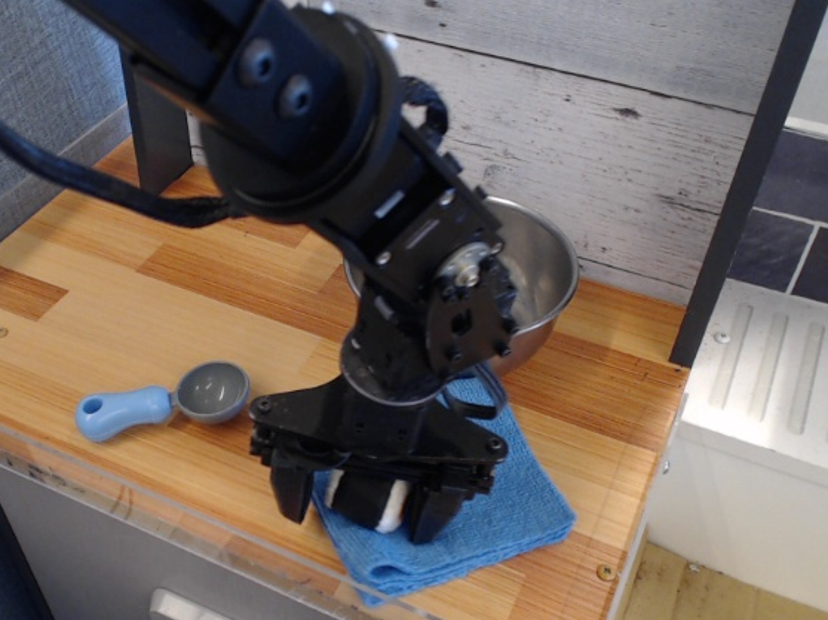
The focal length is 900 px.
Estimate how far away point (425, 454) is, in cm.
34.9
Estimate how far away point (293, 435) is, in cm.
36.1
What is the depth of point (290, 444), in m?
0.36
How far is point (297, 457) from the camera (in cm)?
35.9
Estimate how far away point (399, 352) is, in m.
0.29
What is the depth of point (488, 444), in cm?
35.5
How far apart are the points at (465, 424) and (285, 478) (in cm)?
7.6
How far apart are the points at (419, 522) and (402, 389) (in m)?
0.11
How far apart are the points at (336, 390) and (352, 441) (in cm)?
2.7
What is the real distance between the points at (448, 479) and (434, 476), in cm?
0.8
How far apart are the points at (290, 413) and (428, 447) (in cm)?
5.6
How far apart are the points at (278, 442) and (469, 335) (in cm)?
10.7
